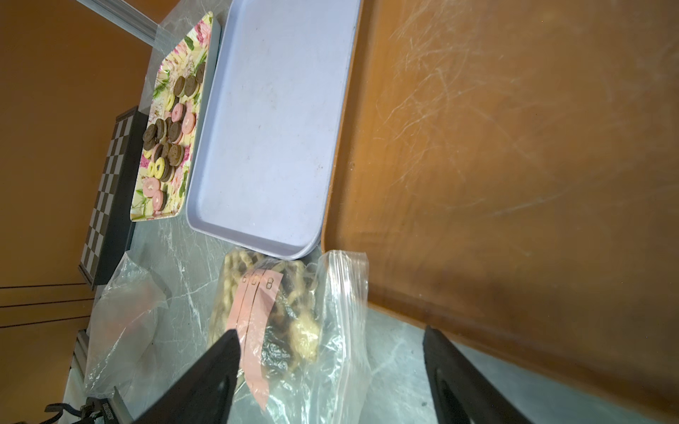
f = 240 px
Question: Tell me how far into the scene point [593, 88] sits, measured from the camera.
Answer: Roughly 10.6 centimeters.

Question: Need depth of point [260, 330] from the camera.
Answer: Its depth is about 16.3 centimeters.

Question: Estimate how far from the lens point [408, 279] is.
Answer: Approximately 13.9 centimeters.

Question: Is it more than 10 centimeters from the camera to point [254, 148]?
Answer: Yes

